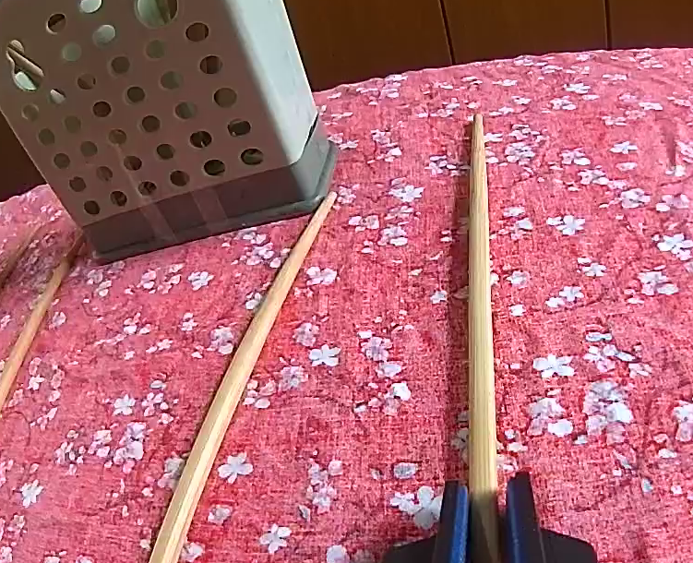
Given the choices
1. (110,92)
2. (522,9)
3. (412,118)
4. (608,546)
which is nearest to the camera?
(608,546)

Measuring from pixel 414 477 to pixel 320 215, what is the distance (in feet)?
0.40

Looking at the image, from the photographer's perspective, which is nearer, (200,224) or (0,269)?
(200,224)

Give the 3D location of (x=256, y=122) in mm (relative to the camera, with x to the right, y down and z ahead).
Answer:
(-36, -61, 212)

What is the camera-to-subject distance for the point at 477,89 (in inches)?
11.02

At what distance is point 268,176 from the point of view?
229 mm

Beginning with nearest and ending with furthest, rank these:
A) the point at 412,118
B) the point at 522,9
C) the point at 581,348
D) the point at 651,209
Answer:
the point at 581,348 < the point at 651,209 < the point at 412,118 < the point at 522,9

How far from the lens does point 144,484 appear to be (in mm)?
158

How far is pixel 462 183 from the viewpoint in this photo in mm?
218

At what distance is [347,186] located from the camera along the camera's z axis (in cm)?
24.2

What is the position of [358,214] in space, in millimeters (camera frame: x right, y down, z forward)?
(4, -26, 224)

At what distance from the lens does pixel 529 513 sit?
95mm

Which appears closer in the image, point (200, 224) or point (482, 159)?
point (482, 159)

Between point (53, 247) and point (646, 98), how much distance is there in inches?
13.01

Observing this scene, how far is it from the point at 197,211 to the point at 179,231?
0.048 ft

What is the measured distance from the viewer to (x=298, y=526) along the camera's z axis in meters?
0.13

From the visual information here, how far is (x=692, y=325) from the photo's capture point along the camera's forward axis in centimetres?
13.5

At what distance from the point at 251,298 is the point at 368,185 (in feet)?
0.23

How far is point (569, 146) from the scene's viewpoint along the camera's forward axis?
21.8cm

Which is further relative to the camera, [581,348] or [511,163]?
[511,163]

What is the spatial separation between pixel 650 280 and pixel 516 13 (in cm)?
120.4

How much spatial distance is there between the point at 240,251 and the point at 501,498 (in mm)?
151

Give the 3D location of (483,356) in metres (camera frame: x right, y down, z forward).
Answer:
(0.036, 0.020, 0.147)
